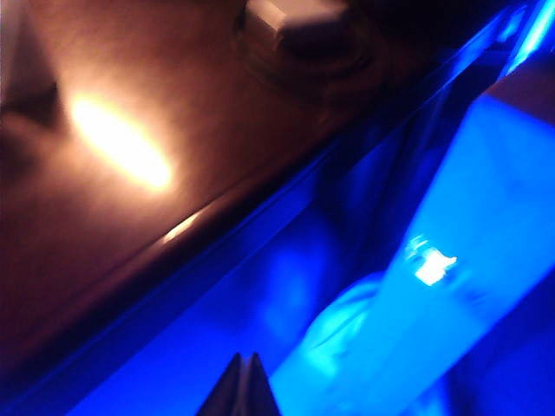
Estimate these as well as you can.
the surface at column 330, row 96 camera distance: 34.5 centimetres
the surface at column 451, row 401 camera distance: 87.6 centimetres
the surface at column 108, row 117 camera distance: 30.0 centimetres
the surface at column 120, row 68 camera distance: 35.0 centimetres
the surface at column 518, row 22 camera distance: 58.5 centimetres
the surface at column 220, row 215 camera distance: 24.3 centimetres
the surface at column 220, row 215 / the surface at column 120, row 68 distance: 19.7 centimetres
